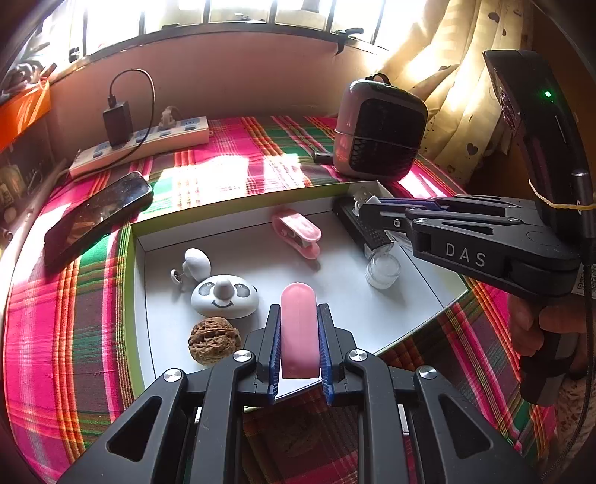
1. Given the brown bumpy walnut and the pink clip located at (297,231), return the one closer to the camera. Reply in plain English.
The brown bumpy walnut is nearer.
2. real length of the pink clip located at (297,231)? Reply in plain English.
Best guess, 1.9in.
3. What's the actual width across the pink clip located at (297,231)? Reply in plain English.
Maybe 1.0in.
